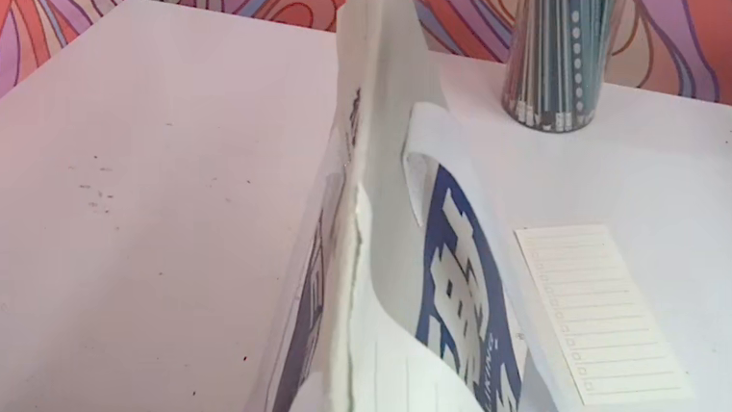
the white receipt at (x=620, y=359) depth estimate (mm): 409
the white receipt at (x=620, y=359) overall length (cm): 12.9
